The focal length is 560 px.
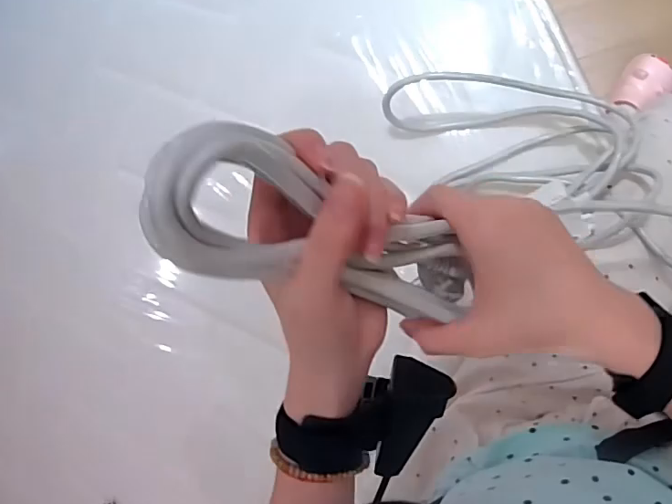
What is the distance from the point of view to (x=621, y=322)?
0.26 metres

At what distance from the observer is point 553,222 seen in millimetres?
289

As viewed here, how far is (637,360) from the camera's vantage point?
0.25 metres

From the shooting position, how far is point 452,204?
28.6 cm

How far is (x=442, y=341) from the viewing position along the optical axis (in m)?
0.29

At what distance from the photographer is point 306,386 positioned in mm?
280

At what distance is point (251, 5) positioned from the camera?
612 mm

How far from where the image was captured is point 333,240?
22.7cm

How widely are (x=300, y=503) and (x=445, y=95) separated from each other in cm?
39.9

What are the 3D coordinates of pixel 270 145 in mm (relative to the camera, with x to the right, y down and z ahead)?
(-28, -43, 226)

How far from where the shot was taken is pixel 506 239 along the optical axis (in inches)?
10.71

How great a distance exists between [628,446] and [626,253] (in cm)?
17.8

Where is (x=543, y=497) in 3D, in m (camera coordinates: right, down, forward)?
(0.110, 0.136, 0.273)

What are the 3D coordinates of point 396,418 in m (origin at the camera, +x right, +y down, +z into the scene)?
(0.033, 0.095, 0.309)
